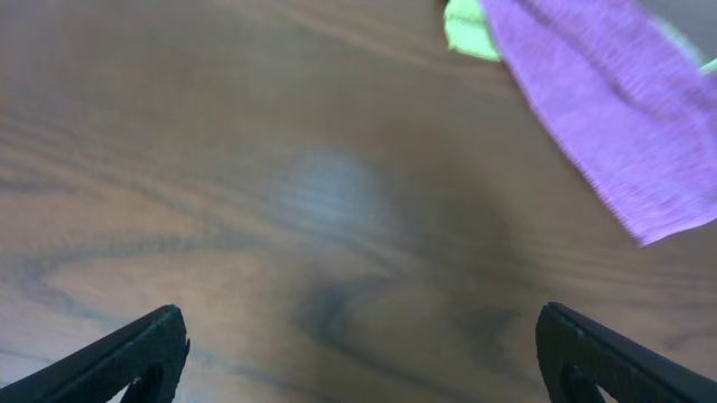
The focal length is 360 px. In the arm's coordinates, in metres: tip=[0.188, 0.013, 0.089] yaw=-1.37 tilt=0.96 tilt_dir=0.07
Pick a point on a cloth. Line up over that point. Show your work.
Cloth: at (618, 91)
Spot straight below the gripper: (316, 368)
Gap right in the picture ≈ 0.250 m
Gap up in the picture ≈ 0.226 m
Picture right, in the arm's axes = (cos(yaw), sin(yaw)) = (cos(-1.37), sin(-1.37)) = (0.199, -0.980)
Picture up, in the arm's axes = (-sin(yaw), cos(yaw)) = (0.980, 0.199)
Move = gap right × picture right + gap up × picture up = 0.250 × (0.199, -0.980) + 0.226 × (0.980, 0.199) = (0.271, -0.200) m
New position = tip + move = (0.188, 0.013) + (0.271, -0.200) = (0.459, -0.187) m
Distance to move = √(0.271² + (-0.200)²) = 0.337 m
Lined up before the move (within 0.02 m)? 0.337 ≥ 0.02, so no
